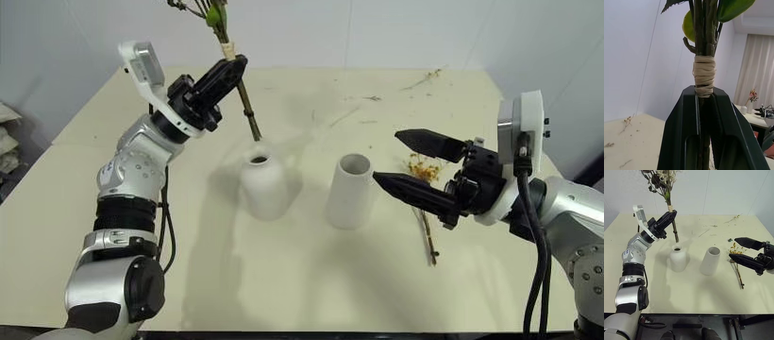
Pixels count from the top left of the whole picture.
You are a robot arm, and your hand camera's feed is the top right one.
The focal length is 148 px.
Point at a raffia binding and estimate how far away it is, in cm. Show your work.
Location: (704, 75)
Edge pixels: (704, 56), (704, 97)
Size in pixels = 97 − 56 = 41 px
Physical size ≈ 2.3 cm
Distance from the camera = focal length × physical size / size in pixels = 148 × 2.3 / 41 = 8.3 cm
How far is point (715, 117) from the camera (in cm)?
6.7
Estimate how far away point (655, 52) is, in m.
0.82
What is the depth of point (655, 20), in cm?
77.4
